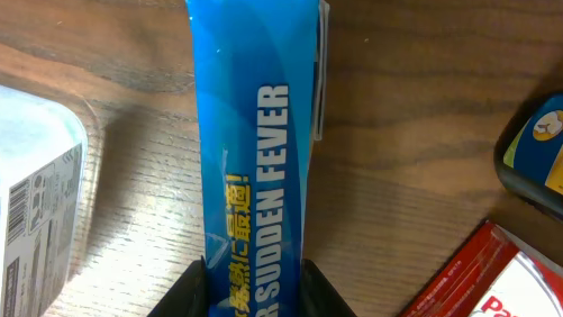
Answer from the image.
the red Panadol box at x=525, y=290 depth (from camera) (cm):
16.4
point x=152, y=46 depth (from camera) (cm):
16.3
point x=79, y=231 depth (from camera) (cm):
19.0
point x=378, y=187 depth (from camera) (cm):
18.5
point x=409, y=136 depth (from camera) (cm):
17.8
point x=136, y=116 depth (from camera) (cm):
17.2
